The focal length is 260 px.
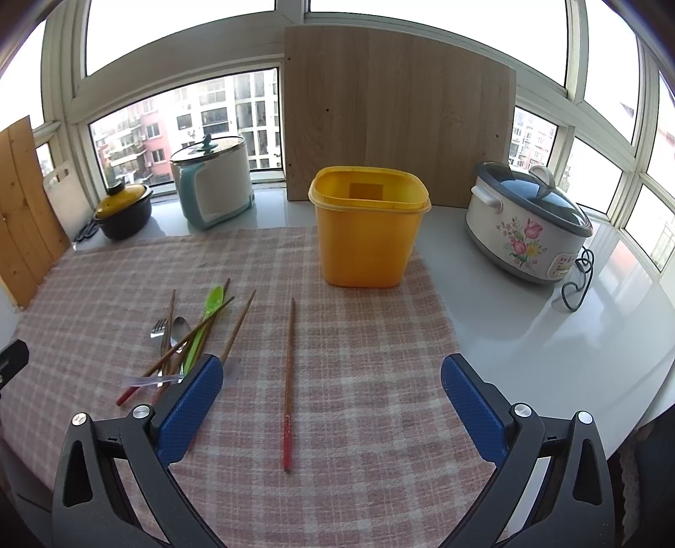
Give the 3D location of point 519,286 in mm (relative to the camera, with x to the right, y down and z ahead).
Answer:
(339, 12, 382)

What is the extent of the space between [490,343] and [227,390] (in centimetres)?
33.8

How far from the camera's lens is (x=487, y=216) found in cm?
38.1

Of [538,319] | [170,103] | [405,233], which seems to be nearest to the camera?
[405,233]

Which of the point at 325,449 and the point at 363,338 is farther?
the point at 363,338

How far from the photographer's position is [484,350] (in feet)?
0.967

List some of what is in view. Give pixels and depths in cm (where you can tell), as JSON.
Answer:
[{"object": "cord", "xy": [576, 287]}, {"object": "floral cooker", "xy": [527, 227], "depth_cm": 31.9}, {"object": "empty yellow tub", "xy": [367, 227], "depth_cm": 28.7}]

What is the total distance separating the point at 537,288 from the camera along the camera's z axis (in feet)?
1.251

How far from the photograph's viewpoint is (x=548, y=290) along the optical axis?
1.240 ft

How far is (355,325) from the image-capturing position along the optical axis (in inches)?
12.70

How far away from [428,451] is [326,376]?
0.139m

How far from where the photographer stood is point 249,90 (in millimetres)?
488

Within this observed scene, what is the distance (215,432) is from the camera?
215 mm

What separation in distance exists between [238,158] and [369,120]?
27.8cm

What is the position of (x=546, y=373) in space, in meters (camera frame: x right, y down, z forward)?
(0.306, 0.134, 0.260)

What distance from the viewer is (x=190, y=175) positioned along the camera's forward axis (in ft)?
1.242

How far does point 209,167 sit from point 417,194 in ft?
1.183

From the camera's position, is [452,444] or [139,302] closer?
[452,444]
